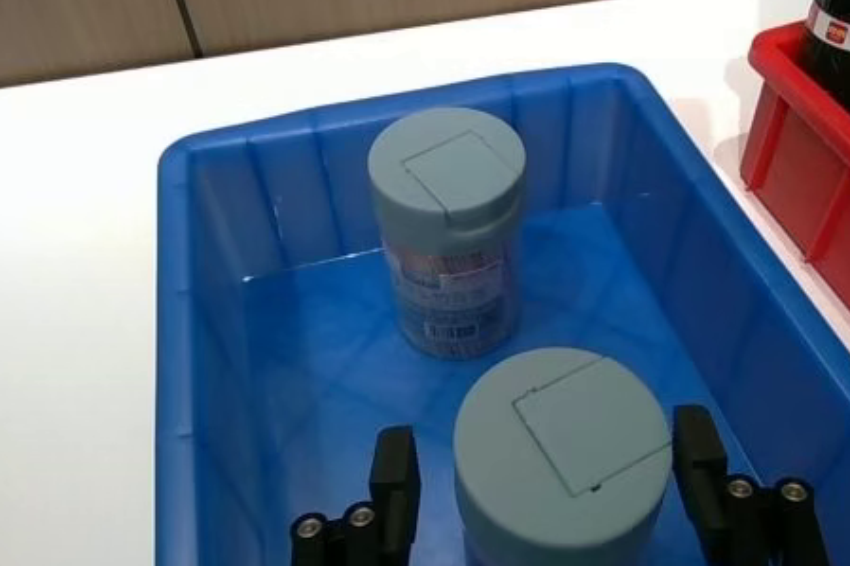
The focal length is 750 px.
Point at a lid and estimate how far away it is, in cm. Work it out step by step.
Position in the image: (445, 167)
Opposite edges: (374, 193), (525, 165)
Apparent size = √((525 - 374)² + (193 - 165)²) = 154 px
Physical size ≈ 4.4 cm
Distance from the camera = focal length · physical size / apparent size = 750 · 4.4 / 154 = 21.4 cm
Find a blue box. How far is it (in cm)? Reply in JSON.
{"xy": [286, 362], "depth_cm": 25.9}
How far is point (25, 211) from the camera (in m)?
0.315
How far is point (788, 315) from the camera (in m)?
0.203
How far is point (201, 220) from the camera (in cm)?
23.2
